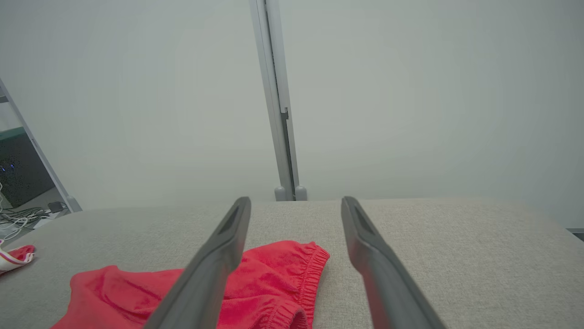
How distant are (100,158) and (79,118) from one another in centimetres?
15.6

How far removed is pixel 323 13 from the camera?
547 mm

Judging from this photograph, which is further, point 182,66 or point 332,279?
point 182,66

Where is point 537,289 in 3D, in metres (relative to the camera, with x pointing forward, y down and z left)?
(0.227, 0.115, -0.265)

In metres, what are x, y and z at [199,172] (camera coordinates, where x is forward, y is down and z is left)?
(0.825, -0.037, 0.338)

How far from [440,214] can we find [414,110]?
0.36 meters

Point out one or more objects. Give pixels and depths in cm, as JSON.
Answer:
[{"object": "shorts", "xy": [264, 274], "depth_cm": 23.3}]

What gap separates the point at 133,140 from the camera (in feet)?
2.63

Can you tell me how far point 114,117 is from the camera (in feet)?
2.53

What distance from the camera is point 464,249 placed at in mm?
291

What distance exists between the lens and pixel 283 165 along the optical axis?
0.77m

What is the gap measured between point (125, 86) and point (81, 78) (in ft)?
0.54

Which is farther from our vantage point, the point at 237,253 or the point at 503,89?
the point at 503,89

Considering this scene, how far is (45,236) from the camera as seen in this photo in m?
0.46

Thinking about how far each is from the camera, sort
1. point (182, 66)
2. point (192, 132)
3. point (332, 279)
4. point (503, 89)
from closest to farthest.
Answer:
point (332, 279)
point (503, 89)
point (182, 66)
point (192, 132)

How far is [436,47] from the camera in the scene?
0.54m

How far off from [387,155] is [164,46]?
0.73 m

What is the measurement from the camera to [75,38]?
66.6cm
